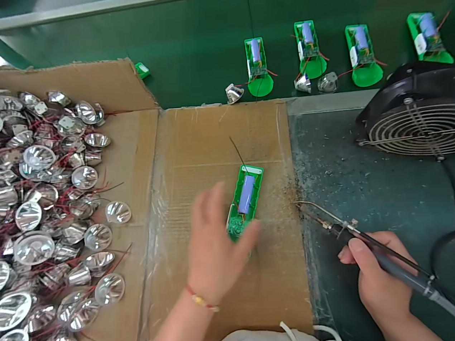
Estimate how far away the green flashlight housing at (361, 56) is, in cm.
40.6
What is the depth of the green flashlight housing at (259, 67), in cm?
44.2
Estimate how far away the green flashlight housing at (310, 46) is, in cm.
43.0
